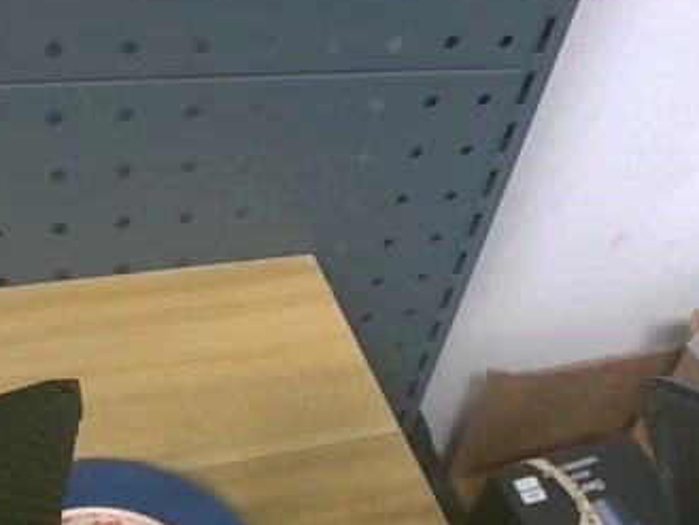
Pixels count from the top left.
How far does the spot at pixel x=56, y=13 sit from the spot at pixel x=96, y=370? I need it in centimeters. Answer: 12.6 cm.
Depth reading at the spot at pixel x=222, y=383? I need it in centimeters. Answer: 31.2 cm.
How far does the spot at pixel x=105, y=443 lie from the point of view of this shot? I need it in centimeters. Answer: 28.1 cm.
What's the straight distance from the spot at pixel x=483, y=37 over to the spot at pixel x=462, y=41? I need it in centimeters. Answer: 0.9 cm.
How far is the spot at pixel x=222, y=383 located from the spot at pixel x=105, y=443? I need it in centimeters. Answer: 5.1 cm.
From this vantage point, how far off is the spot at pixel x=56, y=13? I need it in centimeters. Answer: 26.0 cm.
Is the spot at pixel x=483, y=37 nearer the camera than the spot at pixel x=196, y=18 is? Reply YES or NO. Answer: NO.
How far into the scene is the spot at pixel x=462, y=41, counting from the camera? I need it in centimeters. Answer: 33.3 cm.
